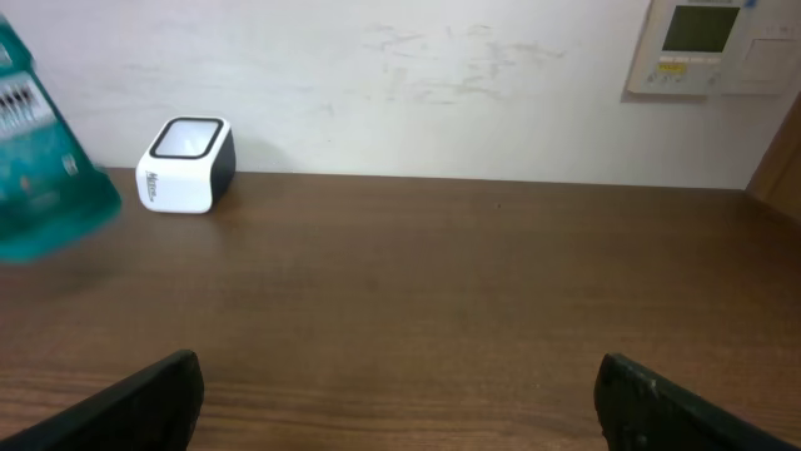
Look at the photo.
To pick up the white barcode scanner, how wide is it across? From the image, the width of the white barcode scanner is estimated at 11 cm.
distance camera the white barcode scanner From the viewpoint of this photo, the white barcode scanner is 48 cm away.
